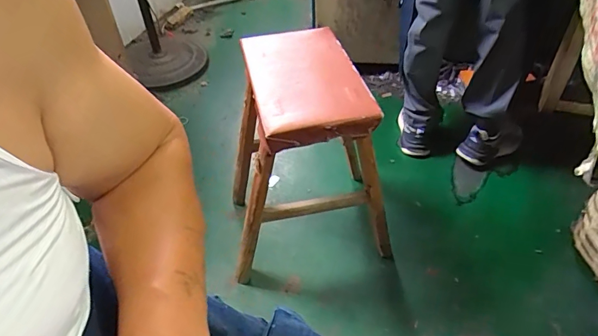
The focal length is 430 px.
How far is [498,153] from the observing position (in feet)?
4.734

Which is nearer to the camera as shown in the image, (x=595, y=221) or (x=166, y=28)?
(x=595, y=221)

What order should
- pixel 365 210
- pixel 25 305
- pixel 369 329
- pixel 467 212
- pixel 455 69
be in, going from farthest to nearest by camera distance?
pixel 455 69 > pixel 467 212 > pixel 365 210 > pixel 369 329 > pixel 25 305

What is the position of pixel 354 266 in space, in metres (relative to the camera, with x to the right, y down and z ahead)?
(0.152, 0.268, 1.182)

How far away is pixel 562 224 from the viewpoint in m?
1.242

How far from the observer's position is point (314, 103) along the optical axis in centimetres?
85.6

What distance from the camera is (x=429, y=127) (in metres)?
1.424

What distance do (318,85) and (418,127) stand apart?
617mm

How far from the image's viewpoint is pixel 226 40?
214.4 cm

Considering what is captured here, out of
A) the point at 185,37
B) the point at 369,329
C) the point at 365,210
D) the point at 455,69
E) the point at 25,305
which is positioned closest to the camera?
the point at 25,305

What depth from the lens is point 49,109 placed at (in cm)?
24.3

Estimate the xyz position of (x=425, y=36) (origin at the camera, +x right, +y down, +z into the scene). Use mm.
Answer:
(354, -366, 1196)

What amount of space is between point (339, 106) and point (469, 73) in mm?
1096

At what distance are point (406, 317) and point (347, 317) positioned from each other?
14.4 centimetres

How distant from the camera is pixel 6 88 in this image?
213 millimetres

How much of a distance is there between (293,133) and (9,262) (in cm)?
58.3

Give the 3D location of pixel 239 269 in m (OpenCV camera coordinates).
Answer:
(-0.148, 0.253, 1.078)

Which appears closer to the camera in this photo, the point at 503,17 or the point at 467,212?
the point at 503,17

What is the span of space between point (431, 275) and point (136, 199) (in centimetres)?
96.8

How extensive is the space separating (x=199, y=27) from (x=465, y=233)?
67.47 inches

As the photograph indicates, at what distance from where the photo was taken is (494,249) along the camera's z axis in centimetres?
119.9

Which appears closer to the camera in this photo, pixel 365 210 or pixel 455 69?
pixel 365 210

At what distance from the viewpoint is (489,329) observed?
3.356 ft
